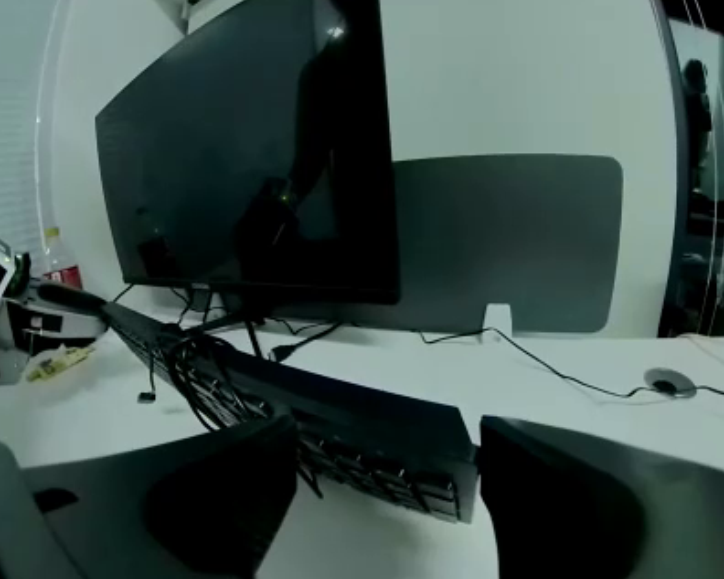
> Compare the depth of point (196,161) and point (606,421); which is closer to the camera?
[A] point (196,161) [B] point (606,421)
[B]
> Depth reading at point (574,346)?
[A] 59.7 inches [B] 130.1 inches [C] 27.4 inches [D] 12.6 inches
[D]
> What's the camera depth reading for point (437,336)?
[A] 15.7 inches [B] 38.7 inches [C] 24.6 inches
[A]
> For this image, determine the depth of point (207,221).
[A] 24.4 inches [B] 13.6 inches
[B]
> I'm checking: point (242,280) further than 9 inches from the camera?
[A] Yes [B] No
[A]
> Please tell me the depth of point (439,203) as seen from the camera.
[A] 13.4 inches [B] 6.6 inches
[A]
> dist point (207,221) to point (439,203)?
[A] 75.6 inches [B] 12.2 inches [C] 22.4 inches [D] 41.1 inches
[B]
